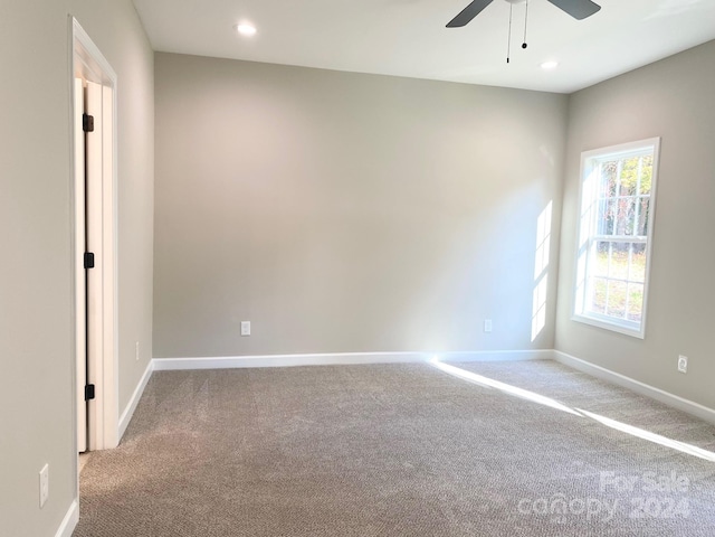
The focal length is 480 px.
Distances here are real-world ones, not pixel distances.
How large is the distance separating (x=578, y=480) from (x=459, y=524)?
0.83 meters

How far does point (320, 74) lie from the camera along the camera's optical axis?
14.3 feet

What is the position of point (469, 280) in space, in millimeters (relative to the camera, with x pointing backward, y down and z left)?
(-4816, 118, -1131)

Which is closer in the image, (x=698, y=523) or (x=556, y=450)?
(x=698, y=523)

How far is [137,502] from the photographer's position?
7.23 feet

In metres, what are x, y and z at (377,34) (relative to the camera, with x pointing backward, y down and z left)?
(-3.53, -1.73, -0.14)

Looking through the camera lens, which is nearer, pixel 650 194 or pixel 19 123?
pixel 19 123

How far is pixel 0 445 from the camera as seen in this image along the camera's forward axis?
1348mm

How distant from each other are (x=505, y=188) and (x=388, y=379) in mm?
2258

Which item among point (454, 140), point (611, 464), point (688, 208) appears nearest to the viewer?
point (611, 464)

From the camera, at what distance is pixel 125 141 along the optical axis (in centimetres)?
298

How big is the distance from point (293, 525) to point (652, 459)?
7.03 ft

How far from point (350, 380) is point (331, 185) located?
1.78 metres

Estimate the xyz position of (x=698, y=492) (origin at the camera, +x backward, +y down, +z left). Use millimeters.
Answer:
(-2443, 1145, -1745)

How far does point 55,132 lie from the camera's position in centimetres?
175

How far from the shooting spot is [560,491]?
7.93ft

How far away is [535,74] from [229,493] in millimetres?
4148

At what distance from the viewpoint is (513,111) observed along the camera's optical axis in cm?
479

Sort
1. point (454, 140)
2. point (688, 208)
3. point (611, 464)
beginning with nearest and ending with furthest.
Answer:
1. point (611, 464)
2. point (688, 208)
3. point (454, 140)

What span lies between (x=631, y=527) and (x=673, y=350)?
207 cm

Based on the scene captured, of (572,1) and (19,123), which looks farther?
(572,1)

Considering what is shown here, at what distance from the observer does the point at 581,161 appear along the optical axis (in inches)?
185

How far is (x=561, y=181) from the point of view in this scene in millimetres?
4965
